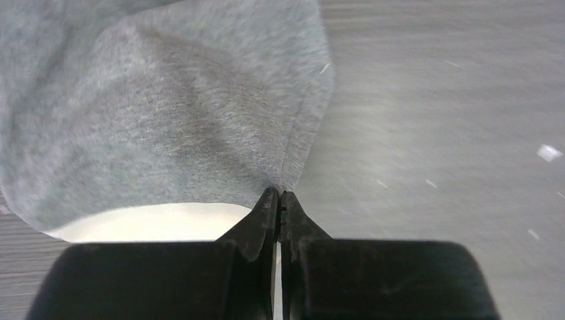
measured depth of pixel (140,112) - 0.163 metres.
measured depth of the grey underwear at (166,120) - 0.165 metres.
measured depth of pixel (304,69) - 0.168 metres.
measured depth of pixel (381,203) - 0.197 metres.
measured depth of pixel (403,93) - 0.177 metres.
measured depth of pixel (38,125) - 0.167 metres.
